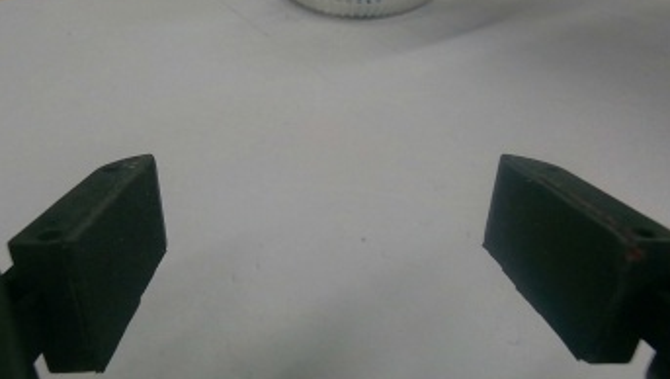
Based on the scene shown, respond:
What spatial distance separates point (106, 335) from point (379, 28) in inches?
11.14

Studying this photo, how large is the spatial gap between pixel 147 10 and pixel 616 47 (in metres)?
0.33

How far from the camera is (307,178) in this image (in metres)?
0.19

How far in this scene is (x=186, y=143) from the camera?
201 mm

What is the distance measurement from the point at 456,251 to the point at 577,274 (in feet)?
0.29

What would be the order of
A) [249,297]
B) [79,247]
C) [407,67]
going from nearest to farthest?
[79,247] → [249,297] → [407,67]

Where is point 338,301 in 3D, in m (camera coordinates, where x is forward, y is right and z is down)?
(0.147, 0.001, 0.039)

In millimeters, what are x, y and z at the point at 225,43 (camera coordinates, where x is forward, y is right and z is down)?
(275, -72, -95)

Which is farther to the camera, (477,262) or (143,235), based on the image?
(477,262)

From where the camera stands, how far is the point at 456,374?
5.22 inches

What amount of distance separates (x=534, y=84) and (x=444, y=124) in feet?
0.25

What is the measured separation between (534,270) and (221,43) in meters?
0.24

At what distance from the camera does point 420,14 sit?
1.077 feet

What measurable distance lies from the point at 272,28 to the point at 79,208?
0.25 meters

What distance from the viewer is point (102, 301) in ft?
0.23

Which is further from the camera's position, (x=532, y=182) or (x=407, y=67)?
(x=407, y=67)

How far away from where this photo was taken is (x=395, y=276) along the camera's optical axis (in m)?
0.16

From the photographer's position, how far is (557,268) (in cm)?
8.5

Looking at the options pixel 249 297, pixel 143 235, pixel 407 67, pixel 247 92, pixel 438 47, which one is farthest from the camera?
pixel 438 47

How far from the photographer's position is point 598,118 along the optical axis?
9.60 inches

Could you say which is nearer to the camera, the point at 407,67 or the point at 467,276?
the point at 467,276

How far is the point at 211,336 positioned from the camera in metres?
0.13

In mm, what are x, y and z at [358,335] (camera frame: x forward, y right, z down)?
(139, 8, 48)
